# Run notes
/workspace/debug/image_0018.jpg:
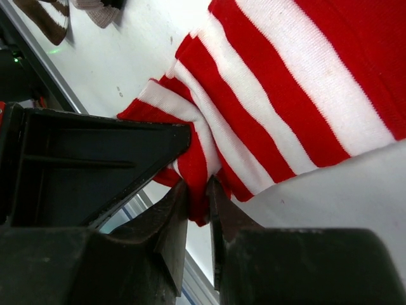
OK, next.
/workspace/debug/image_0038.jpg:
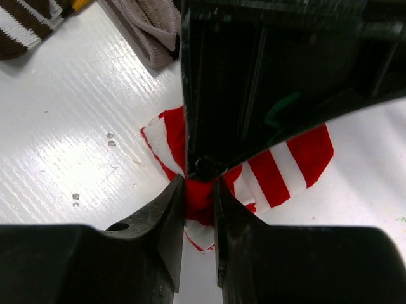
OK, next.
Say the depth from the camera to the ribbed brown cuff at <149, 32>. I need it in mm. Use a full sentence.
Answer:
By my estimate, the ribbed brown cuff at <149, 32> is 147 mm from the camera.
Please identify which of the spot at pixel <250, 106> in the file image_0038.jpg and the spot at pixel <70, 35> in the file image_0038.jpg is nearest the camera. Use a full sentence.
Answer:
Comparing the spot at pixel <250, 106> in the file image_0038.jpg with the spot at pixel <70, 35> in the file image_0038.jpg, the nearer to the camera is the spot at pixel <250, 106> in the file image_0038.jpg.
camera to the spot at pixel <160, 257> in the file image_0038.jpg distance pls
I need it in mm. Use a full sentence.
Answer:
The camera's distance to the spot at pixel <160, 257> in the file image_0038.jpg comes out to 68 mm.
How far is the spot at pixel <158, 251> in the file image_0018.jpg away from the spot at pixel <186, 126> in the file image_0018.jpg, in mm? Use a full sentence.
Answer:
The vector from the spot at pixel <158, 251> in the file image_0018.jpg to the spot at pixel <186, 126> in the file image_0018.jpg has a length of 85 mm.
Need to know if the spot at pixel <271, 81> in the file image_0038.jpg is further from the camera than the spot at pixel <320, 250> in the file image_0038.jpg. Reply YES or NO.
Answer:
YES
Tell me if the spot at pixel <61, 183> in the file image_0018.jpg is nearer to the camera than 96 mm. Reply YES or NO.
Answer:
NO
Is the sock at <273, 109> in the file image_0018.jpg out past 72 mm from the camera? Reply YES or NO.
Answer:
YES
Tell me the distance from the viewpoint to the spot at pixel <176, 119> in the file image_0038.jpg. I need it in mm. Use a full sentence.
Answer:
The spot at pixel <176, 119> in the file image_0038.jpg is at a depth of 129 mm.
